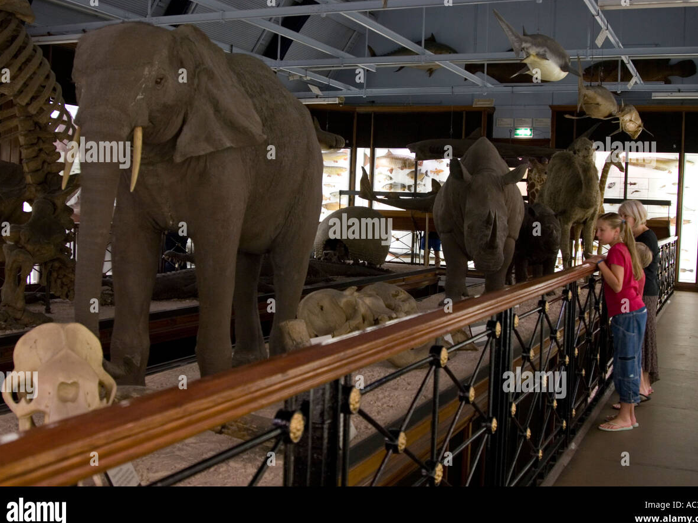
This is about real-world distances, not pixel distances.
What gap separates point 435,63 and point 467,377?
7953 millimetres

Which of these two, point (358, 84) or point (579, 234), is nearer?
point (579, 234)

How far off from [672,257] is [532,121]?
5190 mm

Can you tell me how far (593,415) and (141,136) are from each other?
133 inches

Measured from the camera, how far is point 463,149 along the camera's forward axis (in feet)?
27.4

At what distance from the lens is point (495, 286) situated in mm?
5529

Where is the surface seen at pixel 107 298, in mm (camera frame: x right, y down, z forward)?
(-1843, 284, 5311)

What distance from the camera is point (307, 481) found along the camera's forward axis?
4.71 ft

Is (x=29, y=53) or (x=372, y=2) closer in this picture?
(x=29, y=53)

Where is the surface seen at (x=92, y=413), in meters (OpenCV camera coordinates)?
(-0.36, 0.21, 0.97)

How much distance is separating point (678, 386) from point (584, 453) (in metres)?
1.89

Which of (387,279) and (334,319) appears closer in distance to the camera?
(334,319)

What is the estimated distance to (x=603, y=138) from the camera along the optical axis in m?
13.8

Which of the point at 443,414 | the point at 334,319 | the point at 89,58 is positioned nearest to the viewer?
the point at 89,58

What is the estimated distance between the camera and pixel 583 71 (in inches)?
560

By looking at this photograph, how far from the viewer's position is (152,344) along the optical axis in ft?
15.1

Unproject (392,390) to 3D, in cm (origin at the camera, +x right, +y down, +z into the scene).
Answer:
(22, 64, 341)

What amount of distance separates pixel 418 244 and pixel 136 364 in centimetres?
1020

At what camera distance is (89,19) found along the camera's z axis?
11101mm

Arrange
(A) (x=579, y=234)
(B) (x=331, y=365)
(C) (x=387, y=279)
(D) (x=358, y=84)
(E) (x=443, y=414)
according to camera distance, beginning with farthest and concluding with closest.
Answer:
(D) (x=358, y=84) > (A) (x=579, y=234) > (C) (x=387, y=279) > (E) (x=443, y=414) > (B) (x=331, y=365)

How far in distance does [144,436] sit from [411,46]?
10.6 meters

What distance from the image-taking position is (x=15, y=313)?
13.8ft

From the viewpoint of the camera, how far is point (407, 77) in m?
16.1
